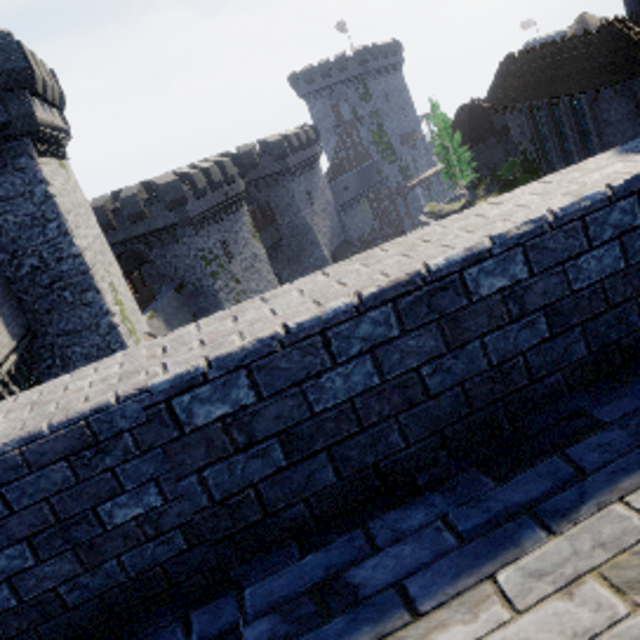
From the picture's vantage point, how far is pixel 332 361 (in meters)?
3.76

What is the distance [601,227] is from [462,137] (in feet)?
220

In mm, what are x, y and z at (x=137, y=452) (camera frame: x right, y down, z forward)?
(-780, 591, 3671)

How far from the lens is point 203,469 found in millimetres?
3742

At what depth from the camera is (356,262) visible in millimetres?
4454

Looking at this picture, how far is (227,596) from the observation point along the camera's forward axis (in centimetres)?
365

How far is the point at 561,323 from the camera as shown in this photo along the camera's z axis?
396 centimetres

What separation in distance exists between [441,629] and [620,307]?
210 centimetres

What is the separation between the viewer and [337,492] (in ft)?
12.8

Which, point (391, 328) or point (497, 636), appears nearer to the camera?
point (497, 636)

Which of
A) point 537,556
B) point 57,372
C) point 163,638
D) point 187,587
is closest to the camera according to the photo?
point 537,556

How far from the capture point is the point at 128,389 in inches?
144

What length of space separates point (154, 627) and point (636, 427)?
2.41 m

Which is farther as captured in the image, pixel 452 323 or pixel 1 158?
pixel 1 158

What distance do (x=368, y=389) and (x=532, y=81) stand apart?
173ft

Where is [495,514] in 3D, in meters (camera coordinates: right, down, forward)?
(0.80, 0.87, 3.33)

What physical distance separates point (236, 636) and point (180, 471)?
2.55ft

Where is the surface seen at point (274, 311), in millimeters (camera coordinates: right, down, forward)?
(-204, -51, 4042)

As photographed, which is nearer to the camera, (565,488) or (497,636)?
(497,636)

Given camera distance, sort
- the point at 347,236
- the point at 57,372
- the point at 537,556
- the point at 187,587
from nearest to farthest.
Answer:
the point at 537,556 < the point at 187,587 < the point at 57,372 < the point at 347,236

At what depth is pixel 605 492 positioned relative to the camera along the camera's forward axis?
309 cm

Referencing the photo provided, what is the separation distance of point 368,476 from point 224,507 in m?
0.70

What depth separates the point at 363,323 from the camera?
3.75m
